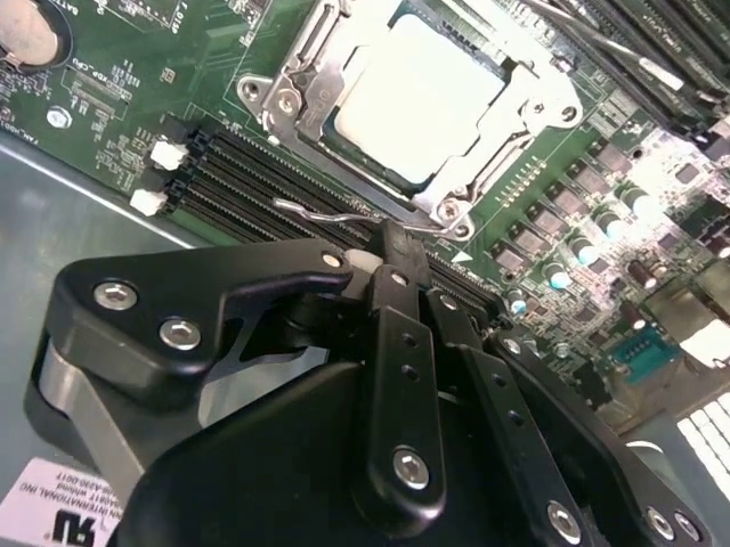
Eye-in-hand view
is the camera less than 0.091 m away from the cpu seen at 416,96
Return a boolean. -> False
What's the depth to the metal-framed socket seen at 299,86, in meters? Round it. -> 0.15 m
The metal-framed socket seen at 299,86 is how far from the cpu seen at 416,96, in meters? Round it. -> 0.04 m
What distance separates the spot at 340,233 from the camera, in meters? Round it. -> 0.18 m
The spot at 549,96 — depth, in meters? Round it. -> 0.15 m
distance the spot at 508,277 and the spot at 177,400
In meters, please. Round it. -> 0.16 m
